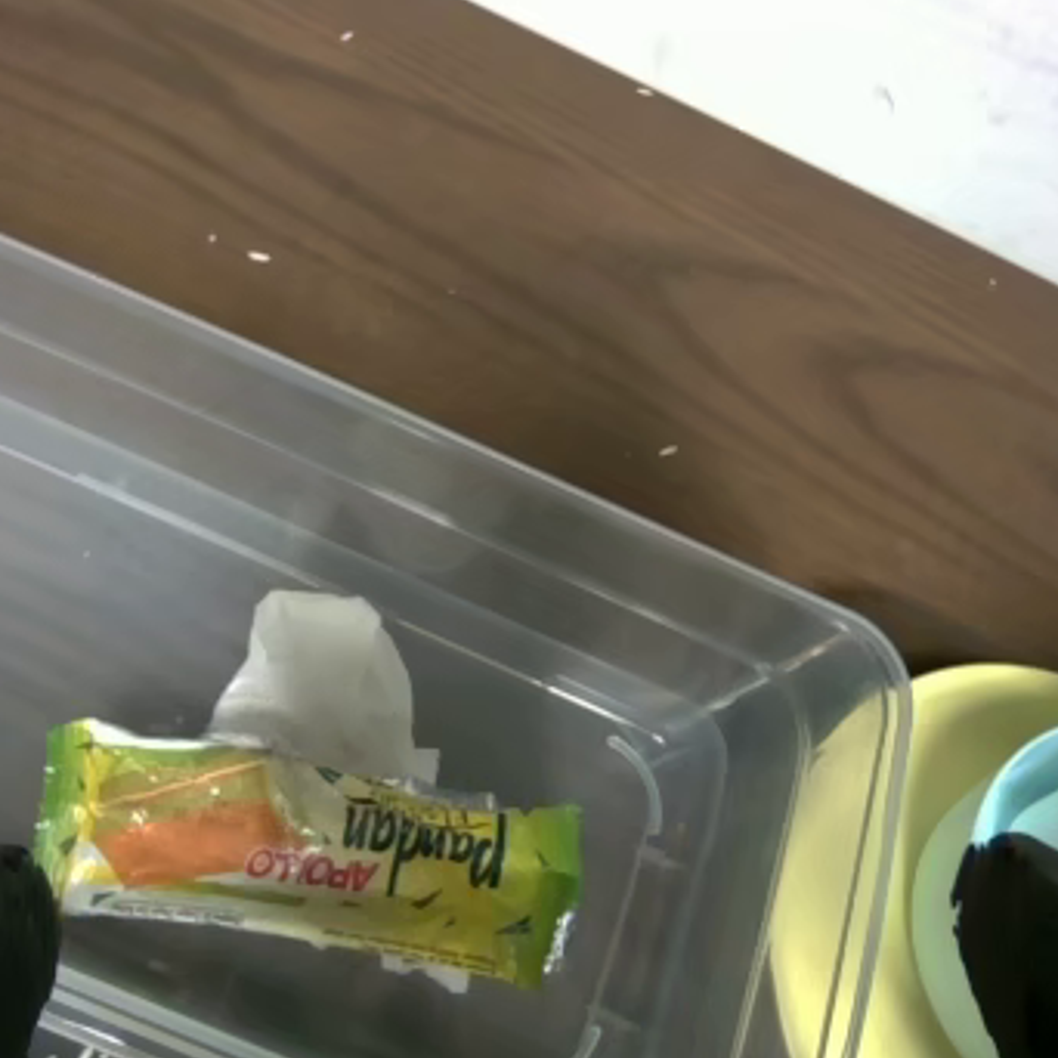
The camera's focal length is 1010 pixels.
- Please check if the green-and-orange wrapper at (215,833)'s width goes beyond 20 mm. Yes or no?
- yes
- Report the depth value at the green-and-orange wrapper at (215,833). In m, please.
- roughly 0.24 m
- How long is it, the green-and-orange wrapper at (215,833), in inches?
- roughly 5 in
